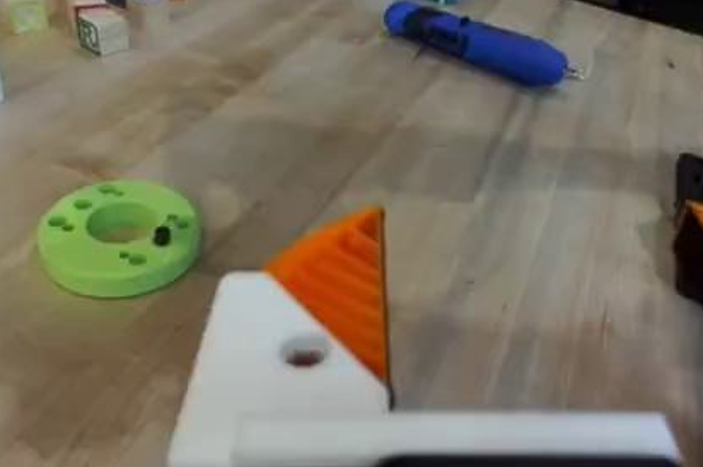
For the blue screwdriver at x=507, y=53, the width is 1.6 in.
Based on the photo, the length of the blue screwdriver at x=507, y=53 is estimated at 9.1 in.
Measured from the camera, the blue screwdriver at x=507, y=53 is 25.0 in away.
